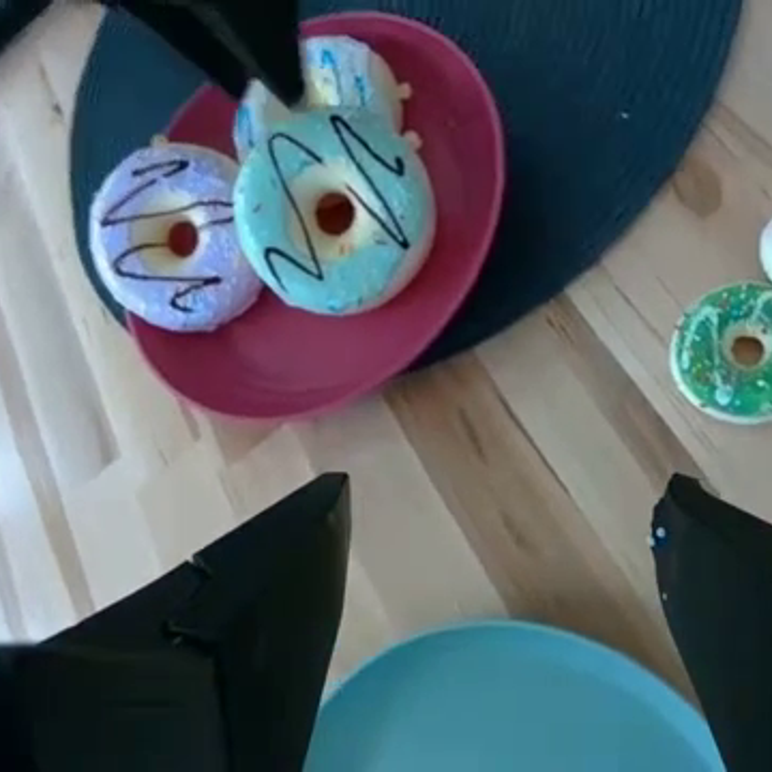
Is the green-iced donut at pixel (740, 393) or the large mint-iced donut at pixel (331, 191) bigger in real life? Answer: The large mint-iced donut.
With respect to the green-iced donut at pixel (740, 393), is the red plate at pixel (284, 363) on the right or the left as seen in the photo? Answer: Left.
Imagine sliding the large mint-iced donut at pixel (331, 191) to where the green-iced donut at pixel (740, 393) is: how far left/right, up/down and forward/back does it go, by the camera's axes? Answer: 14.4 centimeters right, 7.9 centimeters down, 3.8 centimeters back.
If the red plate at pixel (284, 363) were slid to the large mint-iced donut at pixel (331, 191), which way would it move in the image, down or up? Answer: Up.
